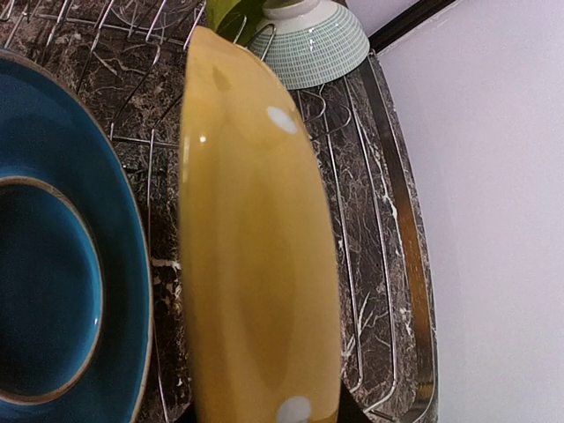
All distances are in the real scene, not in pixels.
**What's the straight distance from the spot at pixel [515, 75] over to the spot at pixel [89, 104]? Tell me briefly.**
56.2 cm

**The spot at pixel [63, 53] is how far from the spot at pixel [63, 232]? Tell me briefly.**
19.2 cm or so.

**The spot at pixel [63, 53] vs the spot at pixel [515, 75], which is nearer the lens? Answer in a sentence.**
The spot at pixel [63, 53] is nearer.

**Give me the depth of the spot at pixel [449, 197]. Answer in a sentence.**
Its depth is about 43.6 cm.

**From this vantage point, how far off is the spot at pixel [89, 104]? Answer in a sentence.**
I'd estimate 19.6 cm.

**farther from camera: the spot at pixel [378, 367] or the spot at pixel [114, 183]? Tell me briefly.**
The spot at pixel [378, 367], I'd say.

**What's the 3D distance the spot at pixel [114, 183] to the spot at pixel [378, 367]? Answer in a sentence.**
I'd say 32.2 cm.

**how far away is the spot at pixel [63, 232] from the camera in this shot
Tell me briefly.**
Approximately 10.1 cm.

